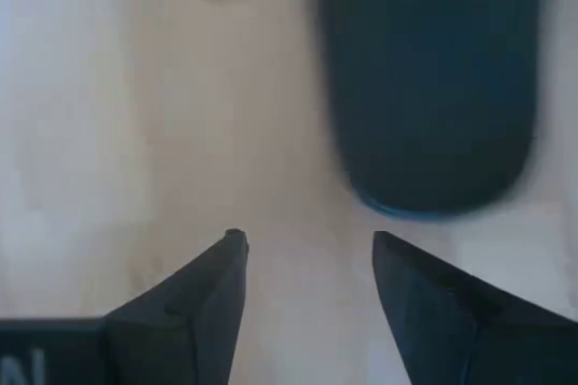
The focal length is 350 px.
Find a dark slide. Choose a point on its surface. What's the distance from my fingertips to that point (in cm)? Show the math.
Where the fingertips would meet: pixel (316, 252), depth: about 10.9 cm
Dark slide: pixel (431, 59), depth: about 15.2 cm
Ahead = object depth - fingertip depth = 15.2 - 10.9 = 4.3 cm
Right of the fingertips: about 5.5 cm
Down from the fingertips: about -7.7 cm
Distance = sqrt(ahead^2 + right^2 + down^2) = sqrt(4.3^2 + 5.5^2 + (-7.7)^2) = 10.4 cm
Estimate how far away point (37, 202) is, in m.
0.193
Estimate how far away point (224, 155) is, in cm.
17.3
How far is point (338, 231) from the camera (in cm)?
16.5
